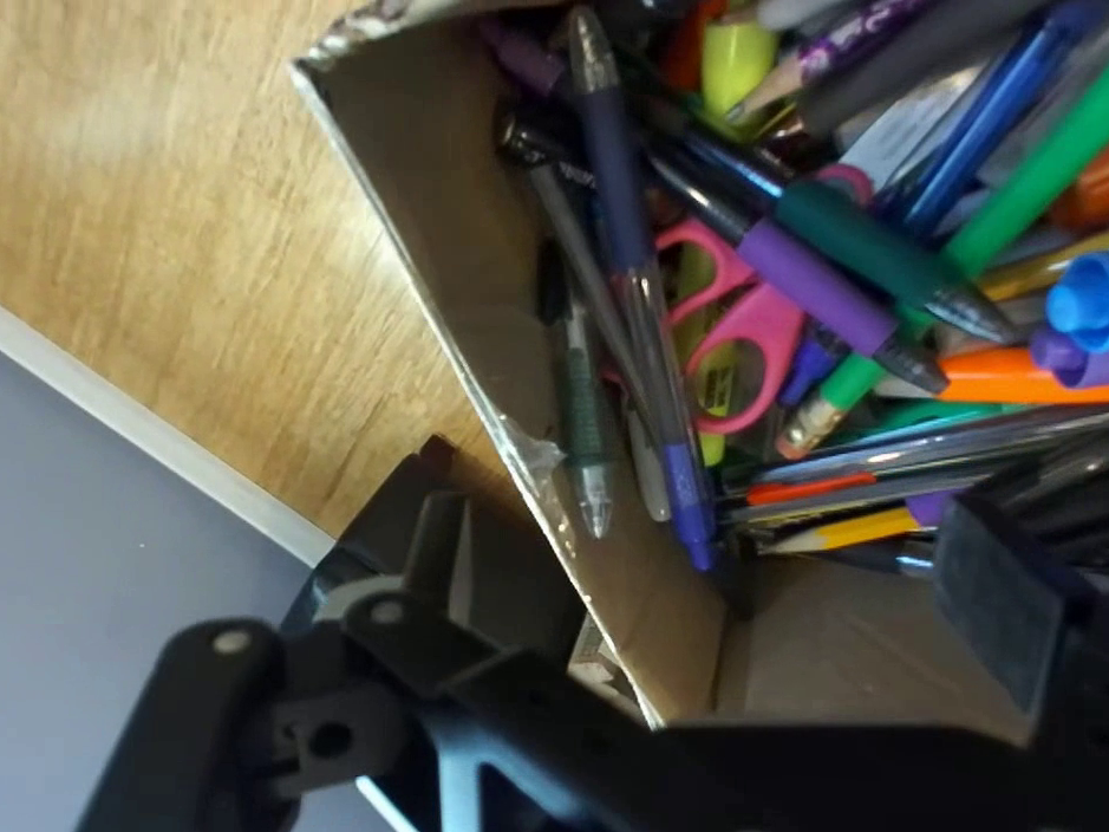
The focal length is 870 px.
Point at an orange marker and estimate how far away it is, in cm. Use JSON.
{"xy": [764, 494], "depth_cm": 24.3}
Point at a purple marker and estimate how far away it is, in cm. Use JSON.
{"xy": [790, 267], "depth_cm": 19.2}
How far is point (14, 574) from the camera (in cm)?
151.2
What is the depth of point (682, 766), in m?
0.078
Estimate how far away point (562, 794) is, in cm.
7.9
